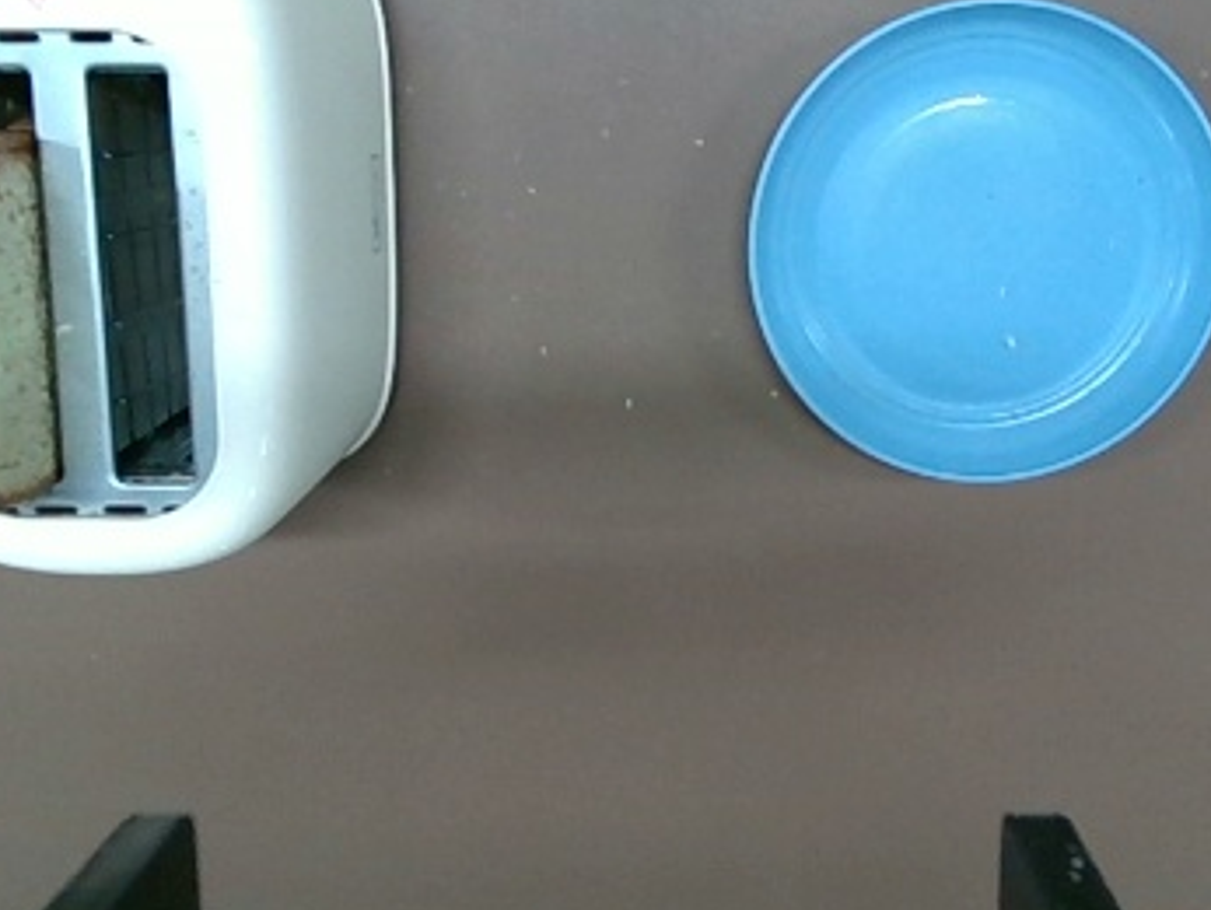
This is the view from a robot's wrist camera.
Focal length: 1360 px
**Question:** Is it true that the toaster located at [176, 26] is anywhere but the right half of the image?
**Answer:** Yes

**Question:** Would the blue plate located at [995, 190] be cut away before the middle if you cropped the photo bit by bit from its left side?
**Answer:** No

